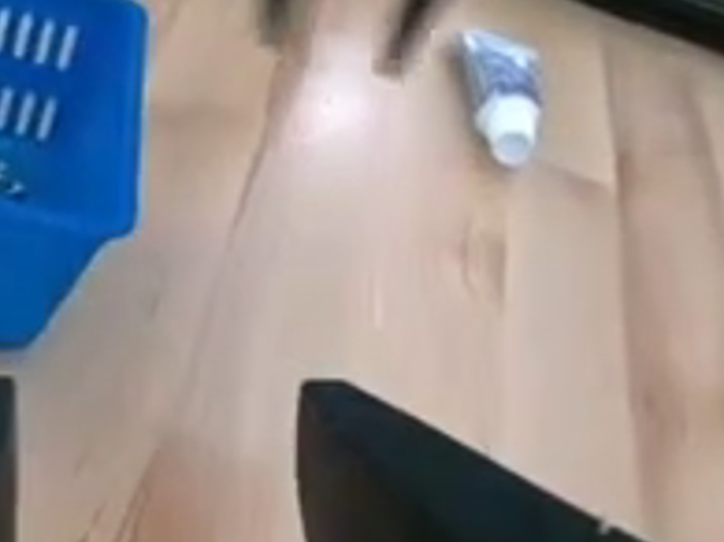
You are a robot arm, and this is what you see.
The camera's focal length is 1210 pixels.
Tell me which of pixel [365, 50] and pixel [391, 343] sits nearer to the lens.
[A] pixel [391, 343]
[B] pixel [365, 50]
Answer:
A
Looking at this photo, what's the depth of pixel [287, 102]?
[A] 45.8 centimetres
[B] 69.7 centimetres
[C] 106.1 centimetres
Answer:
A
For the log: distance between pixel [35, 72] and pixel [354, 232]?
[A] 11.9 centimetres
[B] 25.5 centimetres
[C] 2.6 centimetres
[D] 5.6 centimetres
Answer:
A
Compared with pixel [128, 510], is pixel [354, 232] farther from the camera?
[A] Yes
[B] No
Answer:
A
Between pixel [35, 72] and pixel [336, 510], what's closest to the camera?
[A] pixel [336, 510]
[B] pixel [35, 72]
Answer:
A
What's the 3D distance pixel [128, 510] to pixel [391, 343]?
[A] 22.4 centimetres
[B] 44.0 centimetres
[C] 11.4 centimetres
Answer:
C
